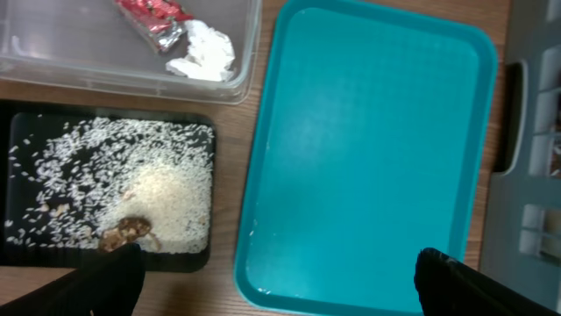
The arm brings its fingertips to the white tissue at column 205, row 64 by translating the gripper 8.8 cm to the left, 2.5 cm up and 27.5 cm forward.
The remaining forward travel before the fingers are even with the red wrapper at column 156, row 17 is 29.9 cm.
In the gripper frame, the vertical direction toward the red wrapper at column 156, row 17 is up.
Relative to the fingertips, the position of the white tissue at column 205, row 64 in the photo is higher.
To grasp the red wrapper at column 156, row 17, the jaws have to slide left.
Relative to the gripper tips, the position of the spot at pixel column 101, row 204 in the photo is higher.
